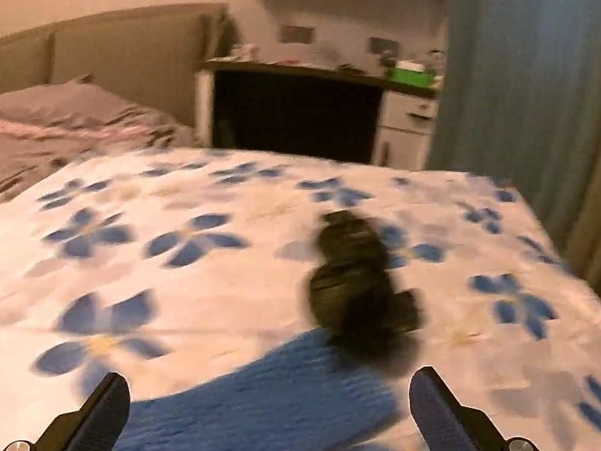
**What does the crumpled black plastic bag measure lengthwise, in m? Format: JSON**
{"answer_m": 0.099}

**The dark desk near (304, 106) is how far from the camera, in m? Format: JSON**
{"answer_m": 1.413}

**Guess how far the crumpled black plastic bag is from the lens. Measure in m. Format: JSON**
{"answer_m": 0.202}

**I want to know how far the flowered sheet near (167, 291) is from the camera. Measure in m. Format: JSON**
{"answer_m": 0.270}

